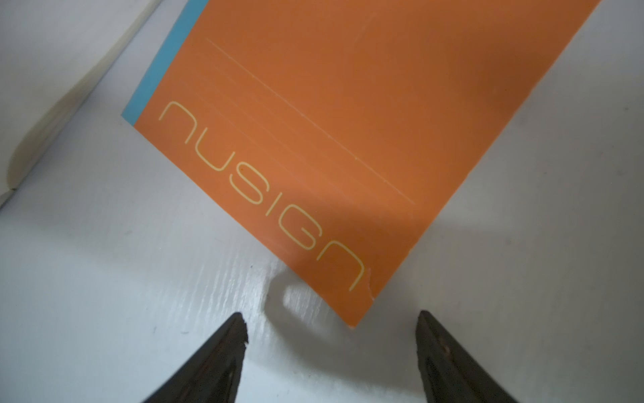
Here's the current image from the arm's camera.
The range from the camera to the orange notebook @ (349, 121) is 101 mm.
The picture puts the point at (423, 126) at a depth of 98 mm.
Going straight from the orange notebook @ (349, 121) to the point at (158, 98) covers 100 mm.
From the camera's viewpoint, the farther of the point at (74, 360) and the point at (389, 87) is the point at (74, 360).
